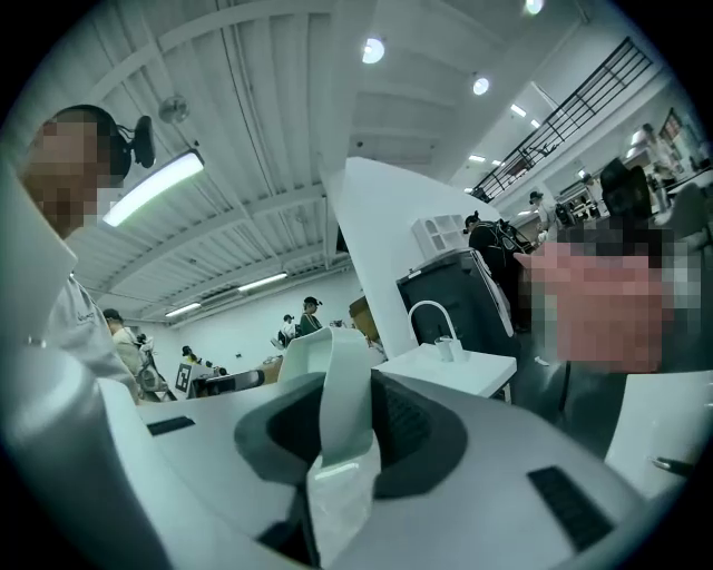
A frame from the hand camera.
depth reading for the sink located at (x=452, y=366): 0.7 m
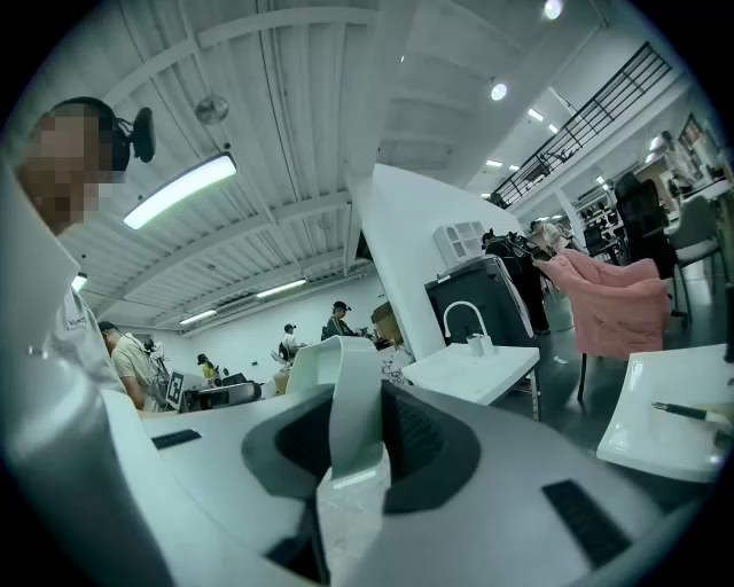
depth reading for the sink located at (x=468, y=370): 0.8 m
